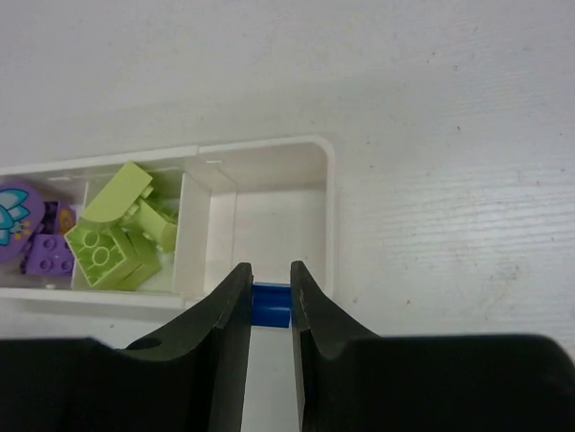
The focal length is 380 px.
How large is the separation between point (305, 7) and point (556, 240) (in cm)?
24.5

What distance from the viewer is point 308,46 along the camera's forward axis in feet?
0.965

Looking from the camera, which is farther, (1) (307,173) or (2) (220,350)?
(1) (307,173)

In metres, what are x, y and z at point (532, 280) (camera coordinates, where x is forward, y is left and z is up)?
(0.215, -0.140, -0.037)

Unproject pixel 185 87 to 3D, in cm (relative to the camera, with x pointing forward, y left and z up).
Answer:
(32.6, 8.8, 11.1)

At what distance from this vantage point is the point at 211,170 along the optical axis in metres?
0.256

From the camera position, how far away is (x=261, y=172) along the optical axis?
10.06 inches

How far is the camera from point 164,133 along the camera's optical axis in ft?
1.058

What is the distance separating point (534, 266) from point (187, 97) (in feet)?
0.926

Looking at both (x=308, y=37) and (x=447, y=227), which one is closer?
(x=447, y=227)

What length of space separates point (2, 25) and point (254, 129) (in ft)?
1.206

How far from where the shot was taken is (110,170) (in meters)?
0.263

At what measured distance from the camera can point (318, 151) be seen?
21.8cm

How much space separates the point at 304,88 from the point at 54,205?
229 millimetres

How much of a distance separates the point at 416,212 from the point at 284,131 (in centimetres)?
11.3

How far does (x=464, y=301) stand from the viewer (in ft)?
0.733

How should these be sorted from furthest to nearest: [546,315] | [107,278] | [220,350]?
[107,278] → [546,315] → [220,350]

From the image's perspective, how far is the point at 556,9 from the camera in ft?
0.792

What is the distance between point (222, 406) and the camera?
0.072 meters

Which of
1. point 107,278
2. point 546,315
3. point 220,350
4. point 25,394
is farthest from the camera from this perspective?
point 107,278

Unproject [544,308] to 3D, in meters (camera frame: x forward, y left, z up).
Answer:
(0.210, -0.144, -0.052)

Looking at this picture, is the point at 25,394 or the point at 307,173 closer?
the point at 25,394

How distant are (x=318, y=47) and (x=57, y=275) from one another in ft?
0.865
